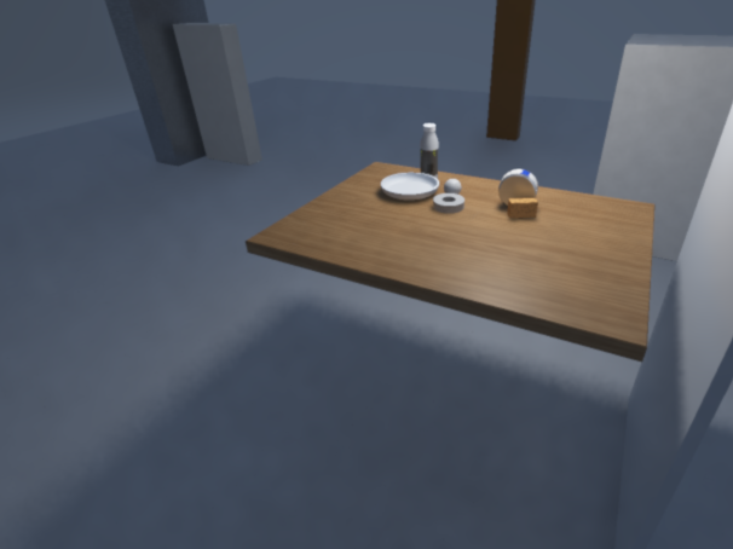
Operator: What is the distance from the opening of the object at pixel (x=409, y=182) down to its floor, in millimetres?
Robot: around 19 mm
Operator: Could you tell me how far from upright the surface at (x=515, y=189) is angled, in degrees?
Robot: around 0 degrees
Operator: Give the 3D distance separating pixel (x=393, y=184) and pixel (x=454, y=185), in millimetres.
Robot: around 171 mm
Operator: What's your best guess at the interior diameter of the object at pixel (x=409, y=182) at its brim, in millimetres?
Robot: around 136 mm
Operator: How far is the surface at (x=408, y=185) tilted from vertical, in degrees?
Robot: around 88 degrees
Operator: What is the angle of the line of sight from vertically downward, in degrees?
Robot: around 57 degrees
